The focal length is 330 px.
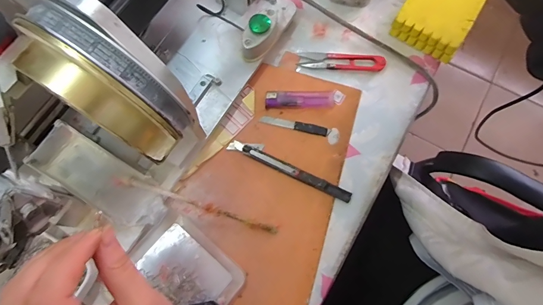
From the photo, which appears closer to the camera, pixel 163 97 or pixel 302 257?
pixel 163 97

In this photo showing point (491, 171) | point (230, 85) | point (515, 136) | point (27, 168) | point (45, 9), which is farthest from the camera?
point (515, 136)

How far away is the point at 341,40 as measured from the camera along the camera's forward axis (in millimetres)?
410

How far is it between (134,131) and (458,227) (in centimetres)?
32.4

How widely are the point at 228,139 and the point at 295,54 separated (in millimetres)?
134

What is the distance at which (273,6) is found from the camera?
1.317 ft

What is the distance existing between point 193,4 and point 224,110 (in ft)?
0.493

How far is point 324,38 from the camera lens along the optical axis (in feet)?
1.348

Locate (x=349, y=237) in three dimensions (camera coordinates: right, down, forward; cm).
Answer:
(8.2, 8.9, 34.8)

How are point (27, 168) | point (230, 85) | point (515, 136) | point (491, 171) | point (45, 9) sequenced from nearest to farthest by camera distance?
point (45, 9) → point (27, 168) → point (230, 85) → point (491, 171) → point (515, 136)

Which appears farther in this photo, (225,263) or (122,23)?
(225,263)

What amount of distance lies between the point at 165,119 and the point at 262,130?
7.01 inches

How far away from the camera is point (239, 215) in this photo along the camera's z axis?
0.343 metres

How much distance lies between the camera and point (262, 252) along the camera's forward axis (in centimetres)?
33.8

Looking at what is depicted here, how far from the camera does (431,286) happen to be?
1.180ft

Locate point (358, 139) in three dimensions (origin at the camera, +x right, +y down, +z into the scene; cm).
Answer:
(9.8, -1.5, 37.5)

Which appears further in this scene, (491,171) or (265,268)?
(491,171)

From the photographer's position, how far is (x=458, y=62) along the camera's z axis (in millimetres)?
1259

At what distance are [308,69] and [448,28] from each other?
168 millimetres

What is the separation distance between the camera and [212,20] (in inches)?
15.53

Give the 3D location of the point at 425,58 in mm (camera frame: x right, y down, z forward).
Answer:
(187, -115, 402)

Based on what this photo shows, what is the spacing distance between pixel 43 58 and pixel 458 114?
1.500 m

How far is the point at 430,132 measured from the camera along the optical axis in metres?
1.099
